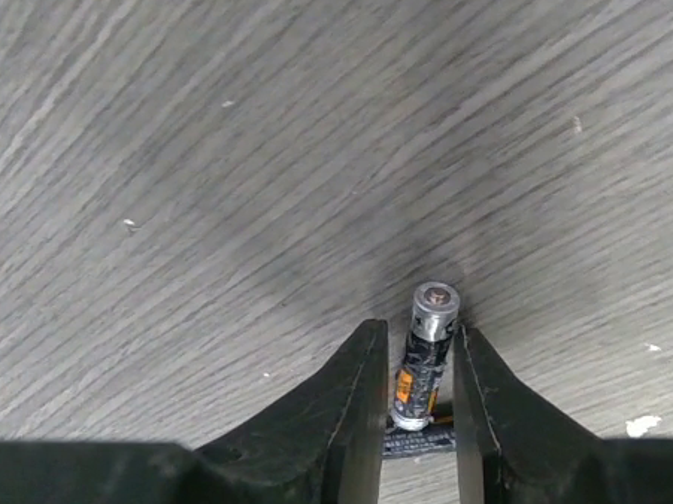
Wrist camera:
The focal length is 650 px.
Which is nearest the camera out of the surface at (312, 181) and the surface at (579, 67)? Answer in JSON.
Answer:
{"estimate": "surface at (579, 67)"}
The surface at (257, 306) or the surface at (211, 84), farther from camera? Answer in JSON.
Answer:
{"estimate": "surface at (257, 306)"}
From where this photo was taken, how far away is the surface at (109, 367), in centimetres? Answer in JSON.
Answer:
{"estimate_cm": 19.7}
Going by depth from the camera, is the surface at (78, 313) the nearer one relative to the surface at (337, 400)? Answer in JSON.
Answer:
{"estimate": false}
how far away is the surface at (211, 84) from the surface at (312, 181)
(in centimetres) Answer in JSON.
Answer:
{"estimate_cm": 2.6}
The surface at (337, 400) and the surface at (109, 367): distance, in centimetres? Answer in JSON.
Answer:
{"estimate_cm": 11.9}
